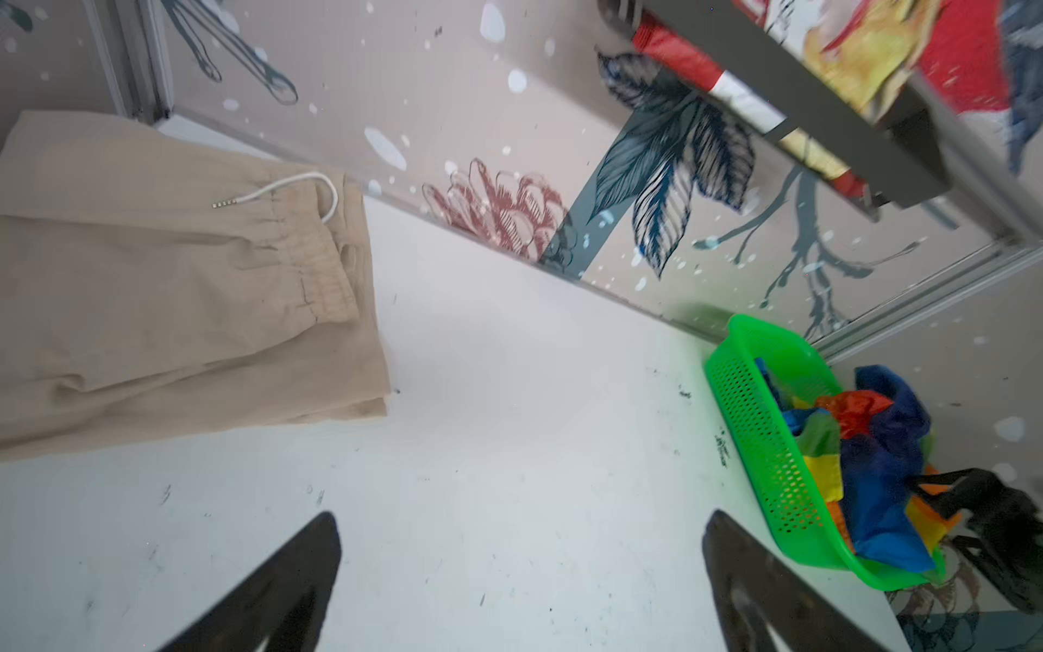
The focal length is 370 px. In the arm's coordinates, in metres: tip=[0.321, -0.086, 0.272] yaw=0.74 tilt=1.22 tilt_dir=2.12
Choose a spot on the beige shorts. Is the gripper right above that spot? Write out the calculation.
Beige shorts: at (169, 294)
Going straight down, the gripper lands at: (351, 615)
Gap right in the image ≈ -0.193 m
Gap up in the image ≈ 0.180 m
Image right, in the arm's axes = (cos(yaw), sin(yaw)) = (cos(0.74), sin(0.74)) = (0.738, 0.674)
Image up, in the arm's axes = (-sin(yaw), cos(yaw)) = (-0.674, 0.738)
Move = gap right × image right + gap up × image up = -0.193 × (0.738, 0.674) + 0.180 × (-0.674, 0.738) = (-0.264, 0.003) m
Target = tip + move = (0.321, -0.086) + (-0.264, 0.003) = (0.057, -0.083) m
Distance to move = √((-0.264)² + 0.003²) = 0.264 m
Lined up (within 0.02 m)? 0.264 ≥ 0.02, so no
